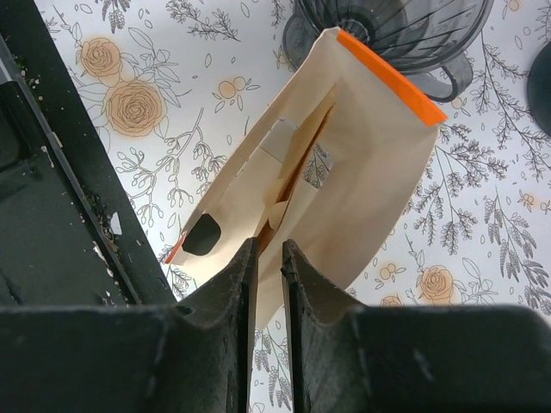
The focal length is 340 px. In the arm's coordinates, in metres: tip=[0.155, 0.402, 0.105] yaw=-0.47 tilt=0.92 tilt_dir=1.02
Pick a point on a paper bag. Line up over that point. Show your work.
Paper bag: pixel (349, 103)
Going straight down, the gripper lands at: (265, 244)
Offset right in the picture ≈ 0.029 m
Offset up in the picture ≈ 0.056 m
Picture right, in the arm's axes = (cos(yaw), sin(yaw)) = (cos(-0.47), sin(-0.47)) = (0.892, -0.453)
Picture up, in the arm's axes = (-sin(yaw), cos(yaw)) = (0.453, 0.892)
Move = offset right * picture right + offset up * picture up = 0.029 * (0.892, -0.453) + 0.056 * (0.453, 0.892) = (0.051, 0.037) m
Goal = tip + move = (0.155, 0.402) + (0.051, 0.037) = (0.206, 0.439) m
Distance to move = sqrt(0.051^2 + 0.037^2) = 0.063 m
Lined up already (within 0.02 m)? 0.063 >= 0.02, so no
